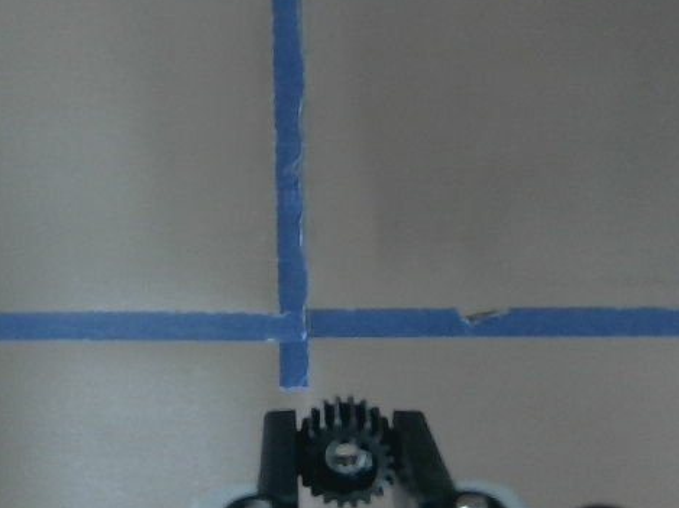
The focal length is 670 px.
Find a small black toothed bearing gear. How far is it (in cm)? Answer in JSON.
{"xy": [343, 439], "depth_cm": 15.0}
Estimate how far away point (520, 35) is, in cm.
21.3
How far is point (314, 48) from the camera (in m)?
0.216
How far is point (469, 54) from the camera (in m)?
0.214
